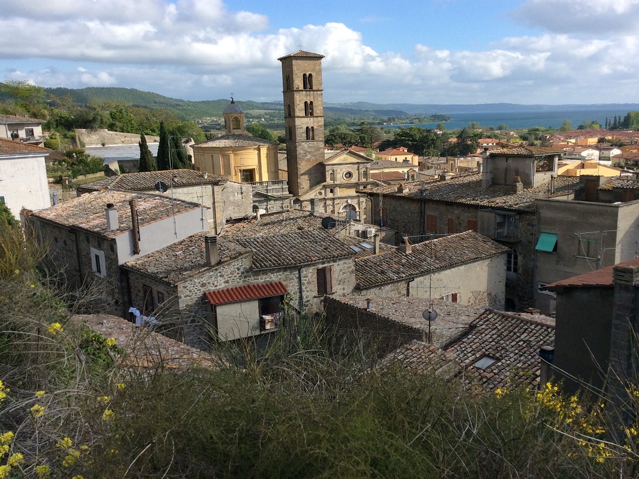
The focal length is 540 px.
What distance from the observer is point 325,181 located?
4594cm

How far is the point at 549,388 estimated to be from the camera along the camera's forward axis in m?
6.27

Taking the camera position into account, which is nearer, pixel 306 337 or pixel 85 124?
pixel 306 337

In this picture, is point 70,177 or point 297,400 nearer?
point 297,400

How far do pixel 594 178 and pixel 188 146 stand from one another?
4611 centimetres

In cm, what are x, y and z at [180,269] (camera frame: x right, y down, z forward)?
(-388, 84, 1512)

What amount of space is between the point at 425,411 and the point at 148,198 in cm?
1829

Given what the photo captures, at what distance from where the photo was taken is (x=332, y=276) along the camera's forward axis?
53.7 feet

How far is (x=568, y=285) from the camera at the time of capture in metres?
8.73

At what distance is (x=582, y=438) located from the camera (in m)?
4.55

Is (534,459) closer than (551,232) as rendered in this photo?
Yes

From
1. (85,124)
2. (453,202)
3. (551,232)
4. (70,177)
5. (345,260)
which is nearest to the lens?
(345,260)

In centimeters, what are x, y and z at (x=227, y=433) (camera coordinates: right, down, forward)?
(-70, 149, 413)

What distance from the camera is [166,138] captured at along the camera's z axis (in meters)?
43.1

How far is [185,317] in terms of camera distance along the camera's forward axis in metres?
13.9

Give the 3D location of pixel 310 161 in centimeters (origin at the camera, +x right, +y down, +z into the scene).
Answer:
(-77, -678, 4669)

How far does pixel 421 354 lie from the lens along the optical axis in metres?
10.7

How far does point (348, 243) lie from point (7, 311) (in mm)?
14200

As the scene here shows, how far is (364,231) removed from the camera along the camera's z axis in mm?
25083

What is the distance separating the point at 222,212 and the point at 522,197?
17.1m

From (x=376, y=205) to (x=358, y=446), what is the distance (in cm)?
3075

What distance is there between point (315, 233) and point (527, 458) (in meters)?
14.0

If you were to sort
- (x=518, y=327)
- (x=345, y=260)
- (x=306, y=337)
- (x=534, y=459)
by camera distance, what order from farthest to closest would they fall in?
(x=345, y=260)
(x=518, y=327)
(x=306, y=337)
(x=534, y=459)
